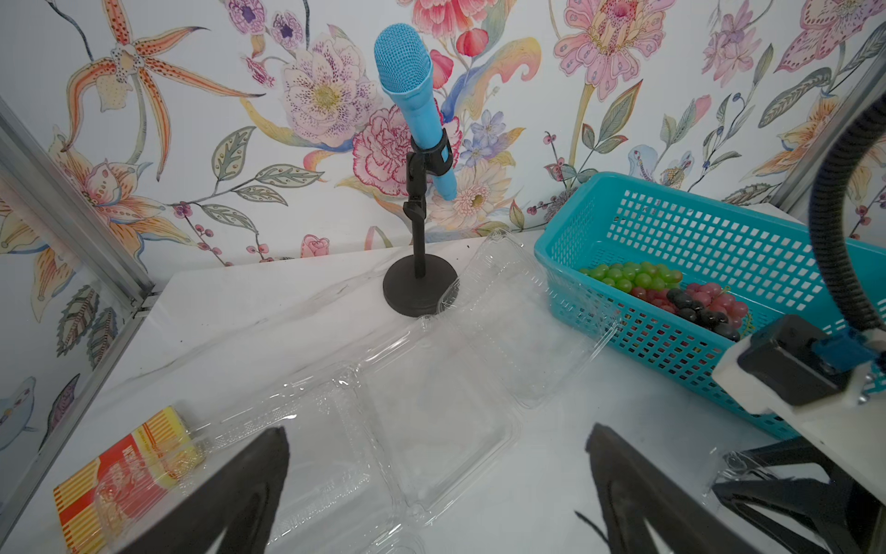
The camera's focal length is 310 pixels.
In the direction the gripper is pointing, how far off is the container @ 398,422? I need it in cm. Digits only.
16.0
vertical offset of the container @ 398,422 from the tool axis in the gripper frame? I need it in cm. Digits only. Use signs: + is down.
19.1
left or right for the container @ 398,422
left
